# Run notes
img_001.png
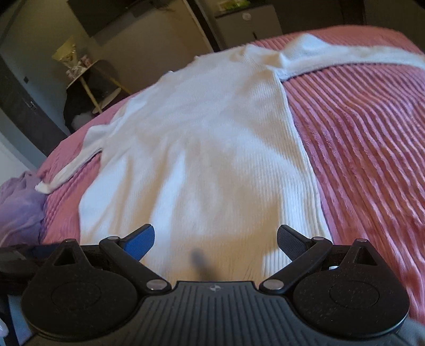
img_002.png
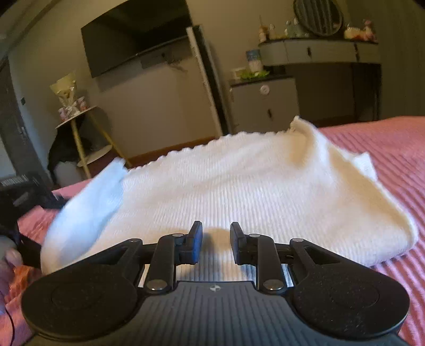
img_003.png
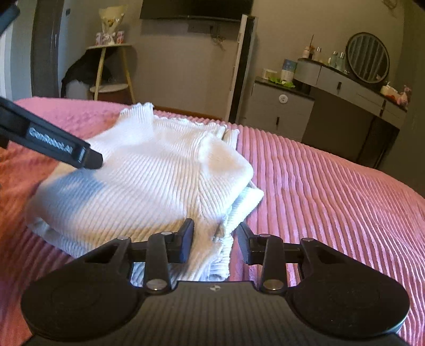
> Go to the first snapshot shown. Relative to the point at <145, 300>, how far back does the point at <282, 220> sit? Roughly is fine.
Around 13 cm.
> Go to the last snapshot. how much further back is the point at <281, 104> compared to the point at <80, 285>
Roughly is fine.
Around 106 cm.
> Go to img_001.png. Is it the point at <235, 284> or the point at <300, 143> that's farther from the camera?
The point at <300, 143>.
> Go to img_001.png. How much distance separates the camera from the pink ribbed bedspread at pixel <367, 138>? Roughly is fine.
Around 19 cm.
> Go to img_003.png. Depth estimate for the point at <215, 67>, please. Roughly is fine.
Around 148 cm.
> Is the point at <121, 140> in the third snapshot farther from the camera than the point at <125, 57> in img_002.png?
No.
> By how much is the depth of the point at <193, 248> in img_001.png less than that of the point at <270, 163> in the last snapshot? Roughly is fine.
9 cm.
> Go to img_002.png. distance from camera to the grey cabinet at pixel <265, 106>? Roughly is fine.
Around 109 cm.
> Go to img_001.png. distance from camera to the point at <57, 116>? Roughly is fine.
Around 204 cm.
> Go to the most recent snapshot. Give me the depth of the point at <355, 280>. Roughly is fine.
Around 5 cm.
